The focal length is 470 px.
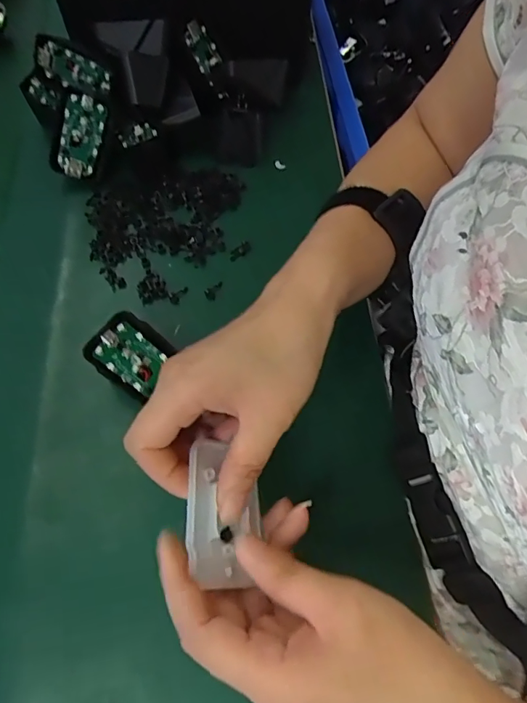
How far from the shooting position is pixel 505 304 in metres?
0.168

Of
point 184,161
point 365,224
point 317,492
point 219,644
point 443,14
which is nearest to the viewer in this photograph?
point 219,644

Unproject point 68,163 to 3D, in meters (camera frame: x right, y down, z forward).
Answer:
(-0.166, -0.160, 0.403)

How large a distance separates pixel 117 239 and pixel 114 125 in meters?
0.105

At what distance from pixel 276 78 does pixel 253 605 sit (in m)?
0.428

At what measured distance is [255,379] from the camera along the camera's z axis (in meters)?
0.220

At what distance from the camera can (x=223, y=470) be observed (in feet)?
0.762

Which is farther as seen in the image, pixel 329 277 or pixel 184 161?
pixel 184 161

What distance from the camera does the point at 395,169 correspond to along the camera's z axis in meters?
0.313

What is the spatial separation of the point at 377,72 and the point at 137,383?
0.610 m

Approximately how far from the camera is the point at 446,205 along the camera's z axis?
21.3 centimetres

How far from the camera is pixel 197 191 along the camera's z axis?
0.411m

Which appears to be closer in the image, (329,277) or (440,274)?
(440,274)

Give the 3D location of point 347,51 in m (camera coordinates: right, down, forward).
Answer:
(0.123, -0.439, 0.691)

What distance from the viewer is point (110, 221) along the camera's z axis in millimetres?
395

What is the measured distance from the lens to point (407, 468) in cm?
30.1

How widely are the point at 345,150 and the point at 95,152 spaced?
0.906 feet

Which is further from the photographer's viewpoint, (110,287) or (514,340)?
(110,287)

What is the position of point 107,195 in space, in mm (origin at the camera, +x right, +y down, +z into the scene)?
(-136, -135, 411)

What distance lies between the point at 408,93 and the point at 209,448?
61.1 centimetres

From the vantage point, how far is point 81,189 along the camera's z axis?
410 mm

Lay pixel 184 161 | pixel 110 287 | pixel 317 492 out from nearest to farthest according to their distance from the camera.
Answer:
pixel 317 492 → pixel 110 287 → pixel 184 161
